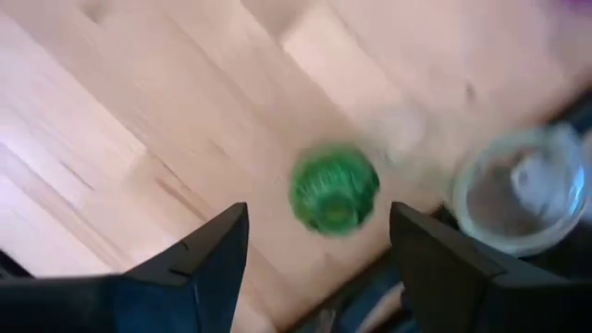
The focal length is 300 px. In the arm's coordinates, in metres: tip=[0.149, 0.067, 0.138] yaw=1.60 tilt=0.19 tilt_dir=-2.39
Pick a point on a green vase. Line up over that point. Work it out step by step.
Green vase: pixel (336, 184)
Going straight down, the gripper lands at: (329, 164)
Offset right in the image ≈ 0.006 m
Offset up in the image ≈ -0.011 m
Image right, in the arm's axes = (cos(yaw), sin(yaw)) = (cos(1.60), sin(1.60)) = (-0.029, 1.000)
Image up, in the arm's axes = (-sin(yaw), cos(yaw)) = (-1.000, -0.029)
Move = offset right * image right + offset up * image up = 0.006 * (-0.029, 1.000) + (-0.011) * (-1.000, -0.029) = (0.011, 0.006) m
New position = tip + move = (0.149, 0.067) + (0.011, 0.006) = (0.160, 0.073) m
Length of the move = sqrt(0.011^2 + 0.006^2) = 0.013 m
Lined up before the move (within 0.02 m)? 0.013 < 0.02, so yes
